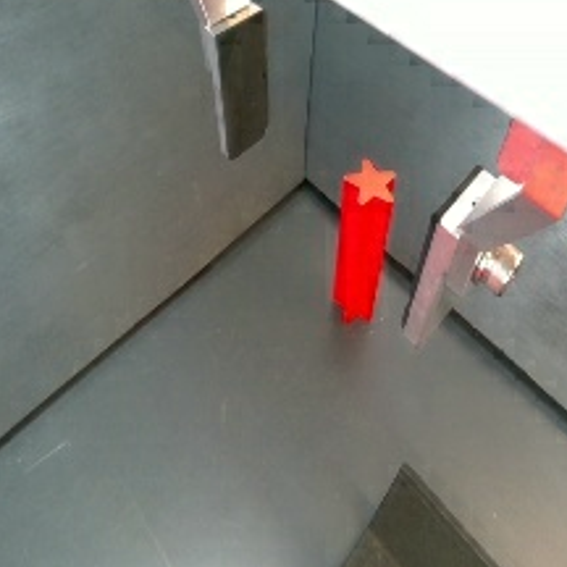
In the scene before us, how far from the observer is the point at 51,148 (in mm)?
304

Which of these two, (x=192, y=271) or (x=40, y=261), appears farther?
(x=192, y=271)

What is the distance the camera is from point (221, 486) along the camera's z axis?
27.8 cm

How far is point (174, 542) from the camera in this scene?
0.860 ft

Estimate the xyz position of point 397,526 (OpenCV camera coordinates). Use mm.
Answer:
(70, 112, 247)

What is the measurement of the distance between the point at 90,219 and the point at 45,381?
96mm

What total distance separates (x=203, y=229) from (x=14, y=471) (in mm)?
193

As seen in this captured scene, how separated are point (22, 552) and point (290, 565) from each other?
0.171 m

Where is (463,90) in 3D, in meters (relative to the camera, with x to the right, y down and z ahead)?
(0.149, -0.120, 0.338)

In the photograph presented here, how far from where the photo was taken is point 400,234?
35.8 centimetres

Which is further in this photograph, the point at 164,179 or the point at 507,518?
the point at 164,179

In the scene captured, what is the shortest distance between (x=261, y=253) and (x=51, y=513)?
0.218 meters

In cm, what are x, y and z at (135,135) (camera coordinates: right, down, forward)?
(-11.8, -8.8, 33.2)

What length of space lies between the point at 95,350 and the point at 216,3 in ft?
0.845

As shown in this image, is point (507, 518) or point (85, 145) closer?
point (507, 518)

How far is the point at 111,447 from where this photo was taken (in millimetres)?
293

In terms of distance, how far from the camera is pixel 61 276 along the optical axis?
1.011 ft

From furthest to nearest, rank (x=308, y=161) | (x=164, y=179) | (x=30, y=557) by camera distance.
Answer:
(x=308, y=161)
(x=164, y=179)
(x=30, y=557)

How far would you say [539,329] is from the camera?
298 millimetres

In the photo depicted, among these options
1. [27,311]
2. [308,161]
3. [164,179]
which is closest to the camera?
[27,311]

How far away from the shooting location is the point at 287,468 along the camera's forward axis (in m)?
0.284

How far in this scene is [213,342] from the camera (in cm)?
33.4

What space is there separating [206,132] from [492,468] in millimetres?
301
